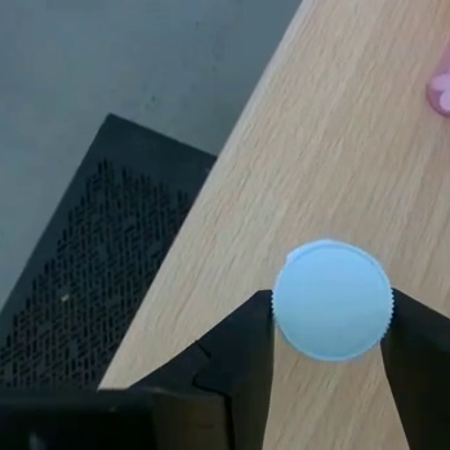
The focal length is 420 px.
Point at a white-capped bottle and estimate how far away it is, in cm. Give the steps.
Position in the image: (332, 299)
Edge pixels: (274, 282), (389, 321)
Span in the image = √((389 − 274)² + (321 − 282)²) = 121 px
Physical span ≈ 2.6 cm
Distance = focal length × physical span ÷ span in the image = 420 × 2.6 ÷ 121 = 9.0 cm
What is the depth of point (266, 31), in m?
1.188
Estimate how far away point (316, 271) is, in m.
0.091
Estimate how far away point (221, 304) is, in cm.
14.8
